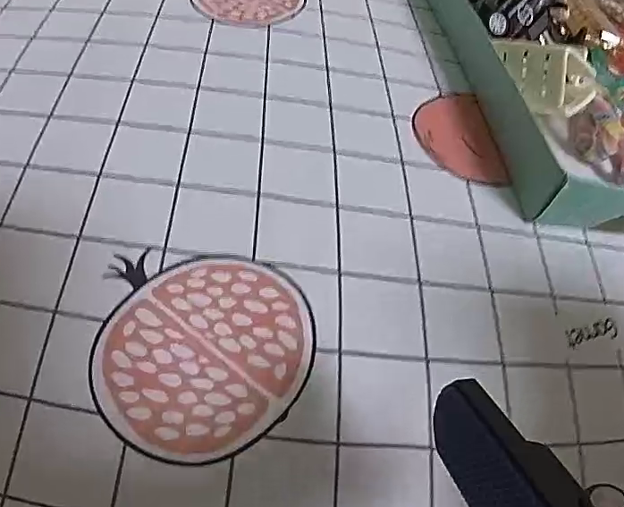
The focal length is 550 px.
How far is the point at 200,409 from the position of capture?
14.5cm

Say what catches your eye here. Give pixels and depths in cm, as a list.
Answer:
- shallow teal box [479,63]: 25.8 cm

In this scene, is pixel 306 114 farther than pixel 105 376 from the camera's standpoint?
Yes

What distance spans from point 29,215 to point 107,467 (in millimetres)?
91

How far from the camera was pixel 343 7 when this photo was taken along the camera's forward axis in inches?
11.61

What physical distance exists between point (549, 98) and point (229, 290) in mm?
172

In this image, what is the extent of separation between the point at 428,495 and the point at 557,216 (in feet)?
0.418

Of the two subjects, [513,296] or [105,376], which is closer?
[105,376]

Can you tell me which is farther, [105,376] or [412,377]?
[412,377]

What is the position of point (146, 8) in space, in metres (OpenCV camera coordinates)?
(-0.083, -0.129, 0.258)

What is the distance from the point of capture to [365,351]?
0.168m

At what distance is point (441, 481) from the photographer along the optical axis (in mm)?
148

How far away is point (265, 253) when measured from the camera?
7.14 inches

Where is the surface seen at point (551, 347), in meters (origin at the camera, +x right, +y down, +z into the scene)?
(0.088, 0.034, 0.184)

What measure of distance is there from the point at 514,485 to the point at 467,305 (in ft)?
0.357

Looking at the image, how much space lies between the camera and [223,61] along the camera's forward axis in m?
0.240

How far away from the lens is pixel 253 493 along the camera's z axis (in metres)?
0.135

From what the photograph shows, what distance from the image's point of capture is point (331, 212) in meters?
0.198
